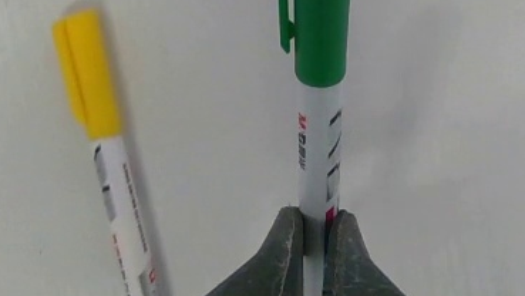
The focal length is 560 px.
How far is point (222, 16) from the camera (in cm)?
19.2
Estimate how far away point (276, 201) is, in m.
0.203
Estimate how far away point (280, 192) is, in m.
0.203
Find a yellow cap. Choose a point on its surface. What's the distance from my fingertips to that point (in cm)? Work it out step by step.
Where the fingertips would meet: pixel (351, 226), depth ~ 14.9 cm
Yellow cap: pixel (78, 32), depth ~ 17.4 cm
Forward = object depth - fingertip depth = 17.4 - 14.9 = 2.5 cm
Right of the fingertips ~ -8.6 cm
Down from the fingertips ~ -5.8 cm
Total distance = sqrt(forward**2 + right**2 + down**2) = sqrt(2.5**2 + (-8.6)**2 + (-5.8)**2) = 10.7 cm
